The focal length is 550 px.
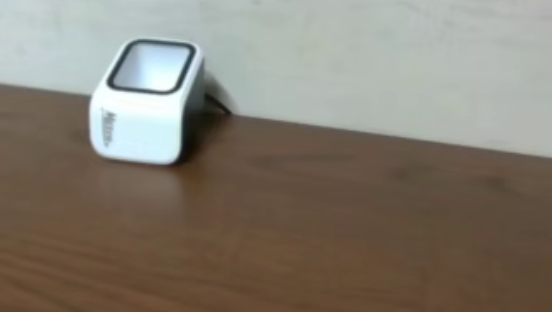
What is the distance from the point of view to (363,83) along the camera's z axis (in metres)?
0.590

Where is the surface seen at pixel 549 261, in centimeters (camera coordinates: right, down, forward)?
(21.0, 8.1, 41.0)

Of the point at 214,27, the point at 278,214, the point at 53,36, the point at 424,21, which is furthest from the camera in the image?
the point at 53,36

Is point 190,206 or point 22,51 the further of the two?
point 22,51

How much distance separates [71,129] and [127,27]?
0.431ft

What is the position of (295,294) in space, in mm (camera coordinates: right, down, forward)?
(13, 94, 366)

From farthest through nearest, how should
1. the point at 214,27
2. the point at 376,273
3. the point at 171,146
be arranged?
1. the point at 214,27
2. the point at 171,146
3. the point at 376,273

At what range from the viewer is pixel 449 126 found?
58.6cm

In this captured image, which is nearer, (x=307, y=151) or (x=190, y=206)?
(x=190, y=206)

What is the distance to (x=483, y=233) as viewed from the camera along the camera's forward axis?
0.440 meters

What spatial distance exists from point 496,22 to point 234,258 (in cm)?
34.5

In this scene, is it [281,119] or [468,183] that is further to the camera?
[281,119]

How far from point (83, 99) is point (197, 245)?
1.078 feet

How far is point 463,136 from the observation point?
58.6 centimetres

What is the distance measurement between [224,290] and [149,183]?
15.9 cm

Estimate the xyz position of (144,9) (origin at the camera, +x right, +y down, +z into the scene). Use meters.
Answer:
(-0.141, -0.157, 0.613)

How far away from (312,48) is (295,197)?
0.605ft

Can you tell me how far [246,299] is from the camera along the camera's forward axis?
35.9 centimetres

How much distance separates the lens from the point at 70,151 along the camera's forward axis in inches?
21.21

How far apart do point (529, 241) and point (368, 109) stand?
23.0 centimetres

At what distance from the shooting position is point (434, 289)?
375 millimetres

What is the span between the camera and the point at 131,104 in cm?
50.3

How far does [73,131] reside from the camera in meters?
0.579
